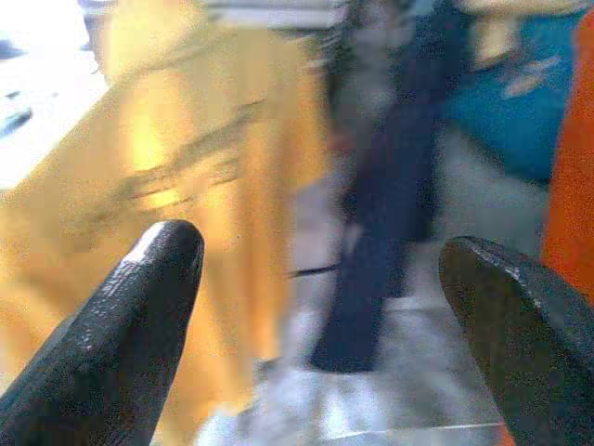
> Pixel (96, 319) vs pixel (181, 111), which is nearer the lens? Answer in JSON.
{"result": "pixel (96, 319)"}
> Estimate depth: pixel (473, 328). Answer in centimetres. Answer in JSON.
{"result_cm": 8.5}
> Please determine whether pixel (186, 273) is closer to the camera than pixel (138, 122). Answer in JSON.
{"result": true}
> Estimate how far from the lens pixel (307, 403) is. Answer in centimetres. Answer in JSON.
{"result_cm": 84.3}
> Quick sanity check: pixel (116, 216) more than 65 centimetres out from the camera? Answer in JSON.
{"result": false}
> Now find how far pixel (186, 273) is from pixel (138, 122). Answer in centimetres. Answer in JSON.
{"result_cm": 22.1}
